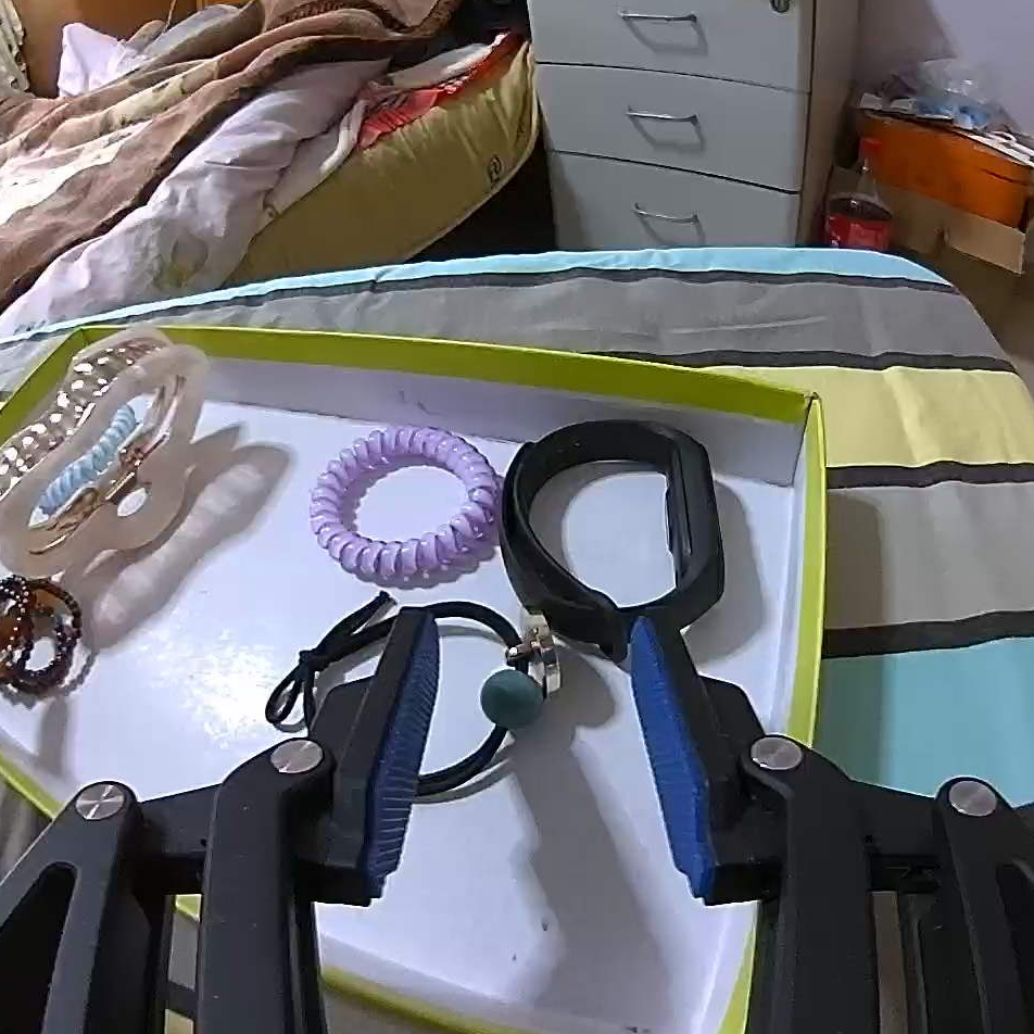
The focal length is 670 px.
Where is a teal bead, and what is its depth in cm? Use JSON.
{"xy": [513, 700], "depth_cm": 13.2}
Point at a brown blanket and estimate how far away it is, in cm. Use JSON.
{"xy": [19, 229], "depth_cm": 59.6}
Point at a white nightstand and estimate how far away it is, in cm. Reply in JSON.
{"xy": [688, 67], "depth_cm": 71.8}
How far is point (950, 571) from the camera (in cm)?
15.1
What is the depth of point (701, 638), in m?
0.15
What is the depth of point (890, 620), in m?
0.15
